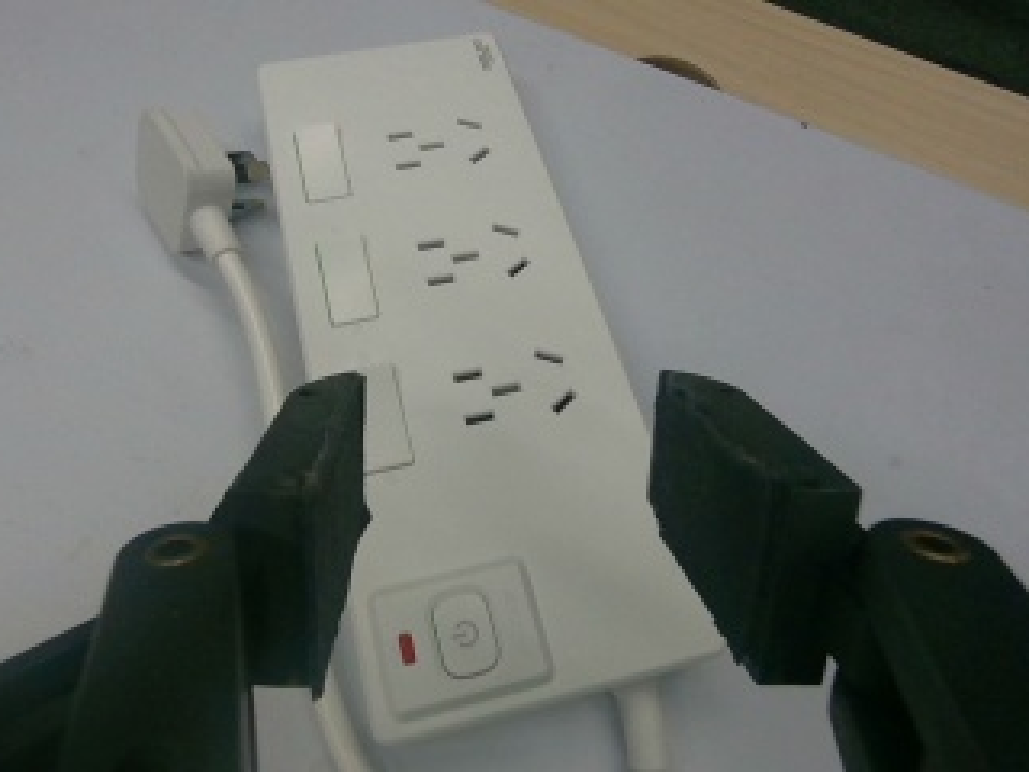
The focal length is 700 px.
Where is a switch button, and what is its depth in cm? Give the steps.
Location: (464, 632)
Edges: (456, 592), (474, 674)
Size in pixels = √((474 - 456)² + (674 - 592)²) = 84 px
Actual size ≈ 1.8 cm
Distance from the camera = focal length · actual size / size in pixels = 700 · 1.8 / 84 = 15.0 cm
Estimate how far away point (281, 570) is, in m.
0.074
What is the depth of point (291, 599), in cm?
7.4
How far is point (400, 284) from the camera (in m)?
0.201
